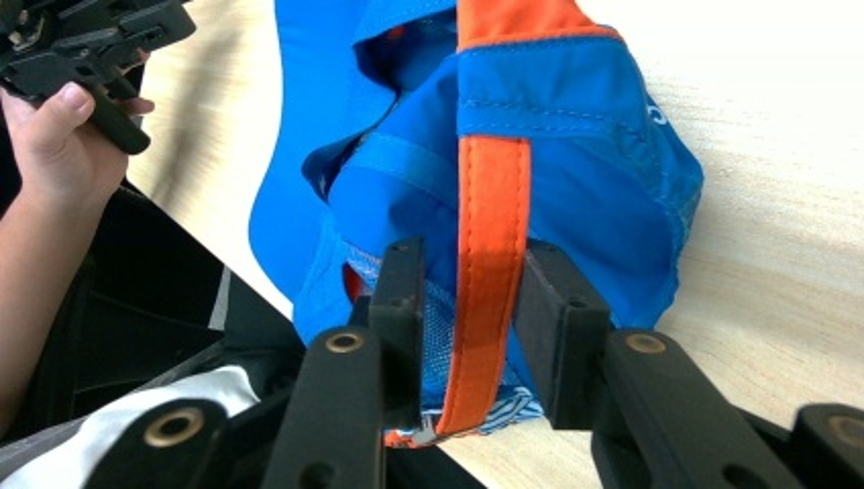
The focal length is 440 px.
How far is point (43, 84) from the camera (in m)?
0.296
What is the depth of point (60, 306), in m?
0.421
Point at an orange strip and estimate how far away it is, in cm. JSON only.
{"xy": [494, 214], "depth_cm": 8.9}
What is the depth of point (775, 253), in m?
0.117
